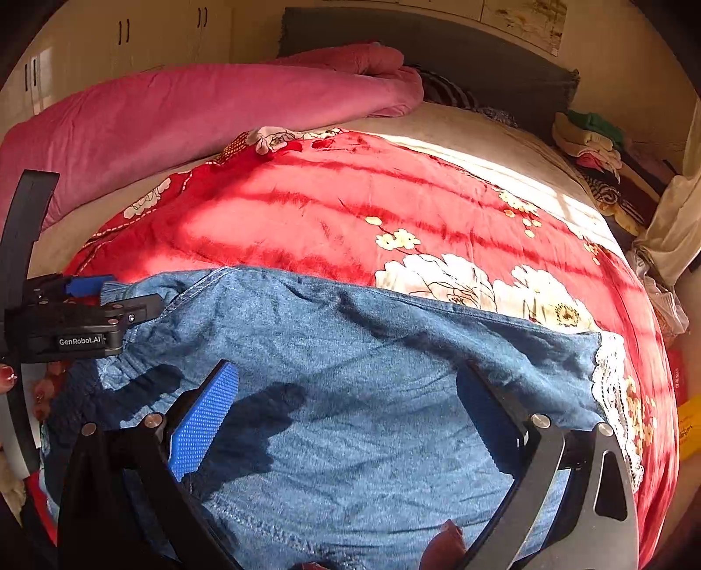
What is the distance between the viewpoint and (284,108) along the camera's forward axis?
1.418 ft

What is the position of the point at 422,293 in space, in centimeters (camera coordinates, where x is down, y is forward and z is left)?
(0.4, 20.9, -5.9)

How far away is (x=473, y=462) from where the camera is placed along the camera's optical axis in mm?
129

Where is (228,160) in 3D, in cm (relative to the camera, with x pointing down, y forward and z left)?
(-18.8, 33.5, 17.5)

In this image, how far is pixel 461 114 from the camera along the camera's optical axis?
37.34 inches

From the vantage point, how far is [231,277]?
0.181m

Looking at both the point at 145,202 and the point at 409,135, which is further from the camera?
the point at 409,135

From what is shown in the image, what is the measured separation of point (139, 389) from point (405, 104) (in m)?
0.932

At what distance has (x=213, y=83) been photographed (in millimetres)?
332

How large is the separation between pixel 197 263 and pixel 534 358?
282 mm

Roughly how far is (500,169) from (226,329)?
618 millimetres

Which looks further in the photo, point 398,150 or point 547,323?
point 398,150

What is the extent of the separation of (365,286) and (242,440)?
0.135 m

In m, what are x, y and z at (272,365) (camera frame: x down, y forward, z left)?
(0.045, 0.151, 0.045)

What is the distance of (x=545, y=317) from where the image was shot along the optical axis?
0.683 ft

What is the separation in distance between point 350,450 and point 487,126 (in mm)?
1248

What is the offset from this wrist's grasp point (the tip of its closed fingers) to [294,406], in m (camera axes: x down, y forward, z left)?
(0.030, 0.011, 0.031)

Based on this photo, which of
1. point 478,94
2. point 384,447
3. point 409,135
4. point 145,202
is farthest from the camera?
point 478,94

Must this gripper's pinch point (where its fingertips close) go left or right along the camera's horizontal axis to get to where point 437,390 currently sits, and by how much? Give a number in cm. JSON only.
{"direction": "right", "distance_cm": 5.5}

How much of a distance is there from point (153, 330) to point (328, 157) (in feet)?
1.043

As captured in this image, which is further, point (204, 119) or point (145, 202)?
point (204, 119)

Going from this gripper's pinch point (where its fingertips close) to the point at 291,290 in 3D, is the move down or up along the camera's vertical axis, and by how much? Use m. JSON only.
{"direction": "up", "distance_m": 0.035}

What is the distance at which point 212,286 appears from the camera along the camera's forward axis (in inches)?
6.80

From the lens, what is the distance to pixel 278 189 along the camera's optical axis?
11.22 inches

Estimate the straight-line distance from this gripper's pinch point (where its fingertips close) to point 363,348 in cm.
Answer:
3.8

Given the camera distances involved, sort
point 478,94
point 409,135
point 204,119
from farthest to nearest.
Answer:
point 478,94 > point 409,135 > point 204,119

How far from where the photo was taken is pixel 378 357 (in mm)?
163
